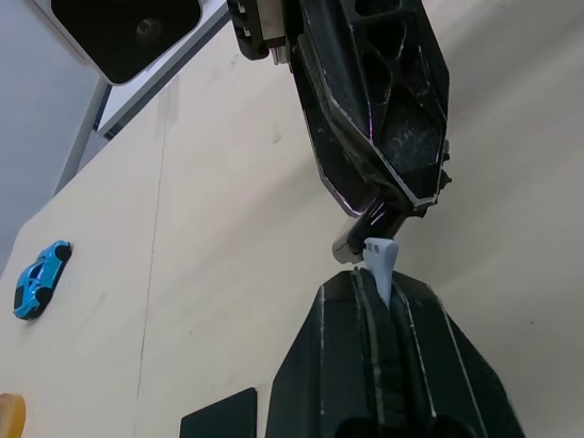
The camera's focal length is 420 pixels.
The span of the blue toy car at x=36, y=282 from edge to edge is 4 centimetres.
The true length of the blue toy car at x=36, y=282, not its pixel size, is 9 centimetres.
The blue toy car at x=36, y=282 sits 46 centimetres from the camera.
